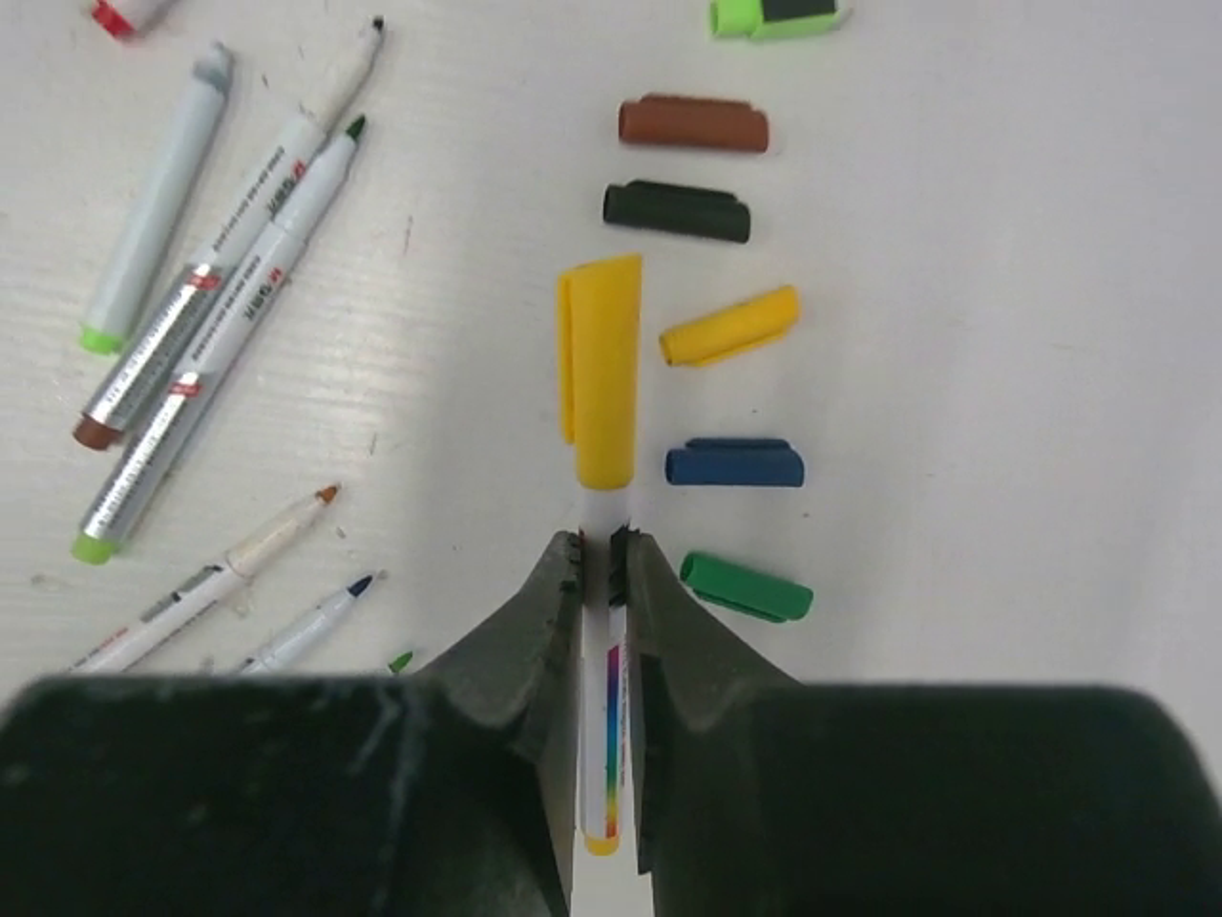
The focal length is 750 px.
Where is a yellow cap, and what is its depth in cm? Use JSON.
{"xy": [600, 295], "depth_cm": 11.8}
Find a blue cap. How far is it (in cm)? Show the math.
Location: (711, 459)
Opposite edges: (665, 462), (802, 462)
Size in pixels = 802 - 665 = 137 px
True size ≈ 4.2 cm
Depth = focal length * true size / size in pixels = 750 * 4.2 / 137 = 23.0 cm
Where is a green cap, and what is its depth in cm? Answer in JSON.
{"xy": [96, 553], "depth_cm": 19.1}
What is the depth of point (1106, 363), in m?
0.255
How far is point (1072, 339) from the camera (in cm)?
25.1
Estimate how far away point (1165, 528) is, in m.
0.271
